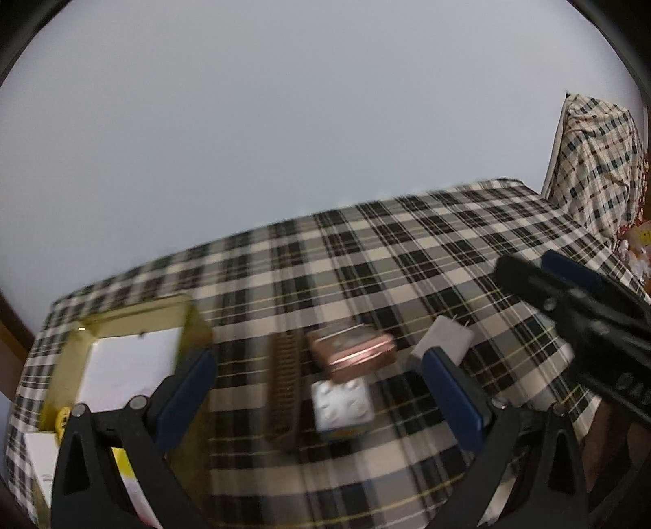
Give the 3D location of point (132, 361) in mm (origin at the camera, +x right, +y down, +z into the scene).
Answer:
(-194, 87, 195)

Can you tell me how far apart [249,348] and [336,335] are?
0.299ft

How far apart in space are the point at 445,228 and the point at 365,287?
15.9 cm

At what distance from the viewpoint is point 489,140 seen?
0.340 meters

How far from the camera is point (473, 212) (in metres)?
0.328

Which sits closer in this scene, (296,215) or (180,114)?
(180,114)

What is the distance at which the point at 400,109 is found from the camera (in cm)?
29.2

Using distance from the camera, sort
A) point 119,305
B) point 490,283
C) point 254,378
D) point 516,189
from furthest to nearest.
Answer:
point 516,189, point 119,305, point 490,283, point 254,378

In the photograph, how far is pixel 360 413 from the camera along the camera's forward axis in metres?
0.119

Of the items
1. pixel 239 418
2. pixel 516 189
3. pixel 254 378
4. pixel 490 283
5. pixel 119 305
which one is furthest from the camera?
pixel 516 189

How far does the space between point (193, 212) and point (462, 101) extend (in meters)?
0.474

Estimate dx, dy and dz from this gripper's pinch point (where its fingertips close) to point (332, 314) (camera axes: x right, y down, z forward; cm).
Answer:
(1.3, -0.2, 9.2)

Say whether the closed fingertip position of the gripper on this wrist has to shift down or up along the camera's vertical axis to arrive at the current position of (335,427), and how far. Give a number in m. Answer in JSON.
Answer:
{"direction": "down", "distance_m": 0.044}

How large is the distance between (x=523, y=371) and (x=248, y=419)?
0.220 m

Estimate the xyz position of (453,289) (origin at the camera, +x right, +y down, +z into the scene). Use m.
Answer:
(0.135, 0.011, 0.221)

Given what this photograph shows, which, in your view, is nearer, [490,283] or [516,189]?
[490,283]

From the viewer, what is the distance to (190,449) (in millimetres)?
118

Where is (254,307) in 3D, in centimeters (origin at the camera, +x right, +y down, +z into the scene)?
(-6.3, 2.9, 24.2)

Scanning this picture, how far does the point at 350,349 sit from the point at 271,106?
0.303m

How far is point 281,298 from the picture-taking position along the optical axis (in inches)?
9.73

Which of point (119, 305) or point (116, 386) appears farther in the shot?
point (119, 305)

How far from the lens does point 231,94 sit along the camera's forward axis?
0.239 metres

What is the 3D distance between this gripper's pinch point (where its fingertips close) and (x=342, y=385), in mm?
29

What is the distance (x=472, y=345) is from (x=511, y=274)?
0.367 feet

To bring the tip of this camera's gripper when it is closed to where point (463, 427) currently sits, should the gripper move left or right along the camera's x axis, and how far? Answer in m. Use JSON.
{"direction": "right", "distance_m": 0.049}

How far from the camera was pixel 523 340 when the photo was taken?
0.161m

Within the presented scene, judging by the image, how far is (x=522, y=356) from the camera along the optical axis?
0.151m
